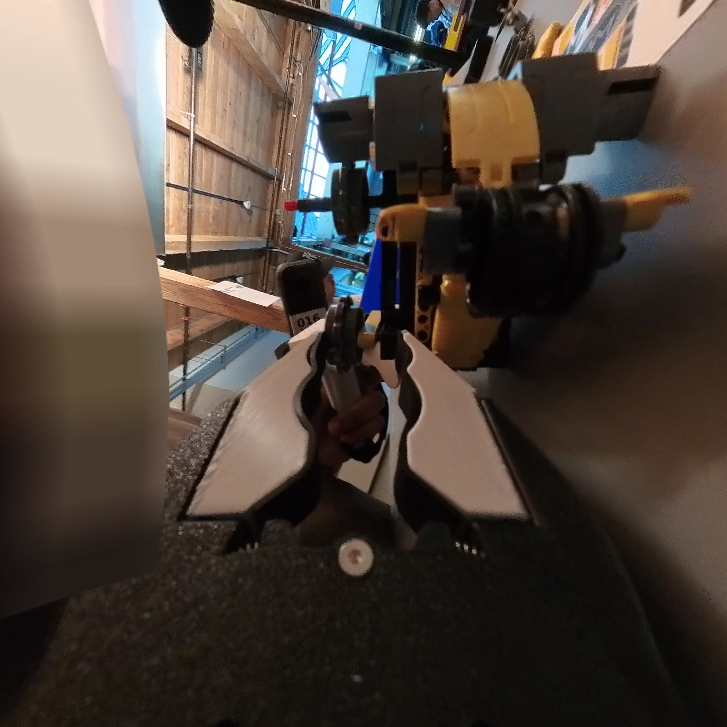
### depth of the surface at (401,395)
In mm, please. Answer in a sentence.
The camera is separated from the surface at (401,395) by 114 millimeters.

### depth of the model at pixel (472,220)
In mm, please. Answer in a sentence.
The camera is separated from the model at pixel (472,220) by 80 millimeters.

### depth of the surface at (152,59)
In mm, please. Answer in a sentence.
The camera is separated from the surface at (152,59) by 1801 millimeters.

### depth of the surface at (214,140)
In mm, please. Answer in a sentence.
The camera is separated from the surface at (214,140) by 3739 millimeters.

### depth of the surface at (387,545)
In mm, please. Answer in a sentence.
The camera is separated from the surface at (387,545) by 293 millimeters.

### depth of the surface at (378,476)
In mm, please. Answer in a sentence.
The camera is separated from the surface at (378,476) by 500 millimeters.

